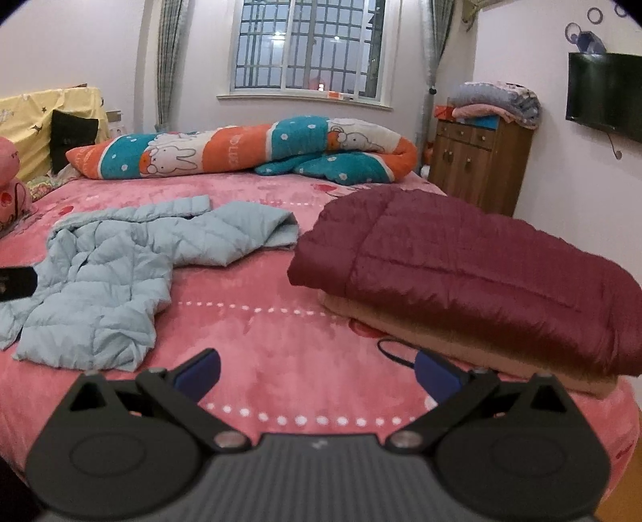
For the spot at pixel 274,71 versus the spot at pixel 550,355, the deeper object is the spot at pixel 274,71.
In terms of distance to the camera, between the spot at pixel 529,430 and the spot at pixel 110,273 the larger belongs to the spot at pixel 110,273.
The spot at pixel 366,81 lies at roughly 2224 millimeters from the camera.
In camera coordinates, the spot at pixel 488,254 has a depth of 319 millimeters.
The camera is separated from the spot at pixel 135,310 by 311 millimeters.
